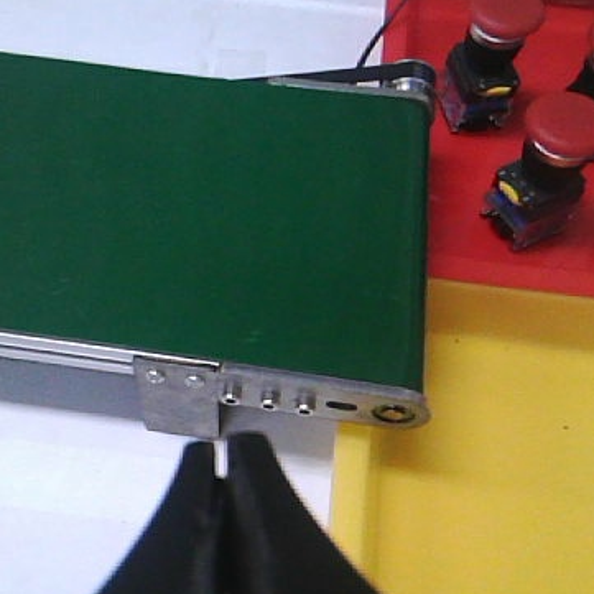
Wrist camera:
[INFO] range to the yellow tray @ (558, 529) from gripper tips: 27 centimeters
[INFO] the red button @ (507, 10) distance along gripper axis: 33 centimeters
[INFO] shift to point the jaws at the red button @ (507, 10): right: 14 centimeters and up: 5 centimeters
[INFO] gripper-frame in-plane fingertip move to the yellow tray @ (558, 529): right: 14 centimeters and down: 15 centimeters
